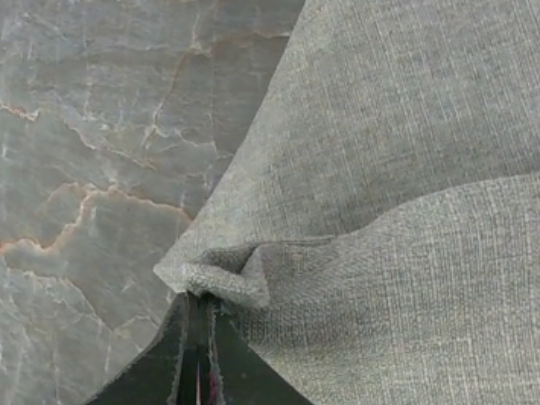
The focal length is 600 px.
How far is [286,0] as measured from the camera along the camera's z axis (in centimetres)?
21.1

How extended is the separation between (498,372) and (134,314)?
0.14 metres

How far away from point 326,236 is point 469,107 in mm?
53

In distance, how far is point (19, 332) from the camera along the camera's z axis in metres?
0.26

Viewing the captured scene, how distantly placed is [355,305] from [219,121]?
0.09m

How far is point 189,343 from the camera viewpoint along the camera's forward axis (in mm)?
109

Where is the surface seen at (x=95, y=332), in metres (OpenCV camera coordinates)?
(-0.074, 0.055, 0.243)

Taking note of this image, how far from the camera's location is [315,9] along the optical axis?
185 mm

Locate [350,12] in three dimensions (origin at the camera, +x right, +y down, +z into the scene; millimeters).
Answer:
(23, -56, 180)

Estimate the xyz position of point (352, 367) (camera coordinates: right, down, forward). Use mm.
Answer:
(22, 45, 164)

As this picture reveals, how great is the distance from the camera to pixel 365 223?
17.7 cm

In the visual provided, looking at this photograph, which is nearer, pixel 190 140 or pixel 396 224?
pixel 396 224

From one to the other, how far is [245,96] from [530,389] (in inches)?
5.07

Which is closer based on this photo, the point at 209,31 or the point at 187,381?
the point at 187,381

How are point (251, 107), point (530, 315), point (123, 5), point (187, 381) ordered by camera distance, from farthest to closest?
point (123, 5) > point (251, 107) > point (530, 315) > point (187, 381)

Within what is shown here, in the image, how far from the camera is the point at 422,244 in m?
0.16

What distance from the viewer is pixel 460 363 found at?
15.9 cm

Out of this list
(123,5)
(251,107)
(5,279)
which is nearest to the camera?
(251,107)

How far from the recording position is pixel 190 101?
0.23 metres

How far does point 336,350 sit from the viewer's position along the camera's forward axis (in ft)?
0.54

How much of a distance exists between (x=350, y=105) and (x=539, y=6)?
5.5 centimetres

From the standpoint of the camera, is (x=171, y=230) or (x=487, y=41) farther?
(x=171, y=230)

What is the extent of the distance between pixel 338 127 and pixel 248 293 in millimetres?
59
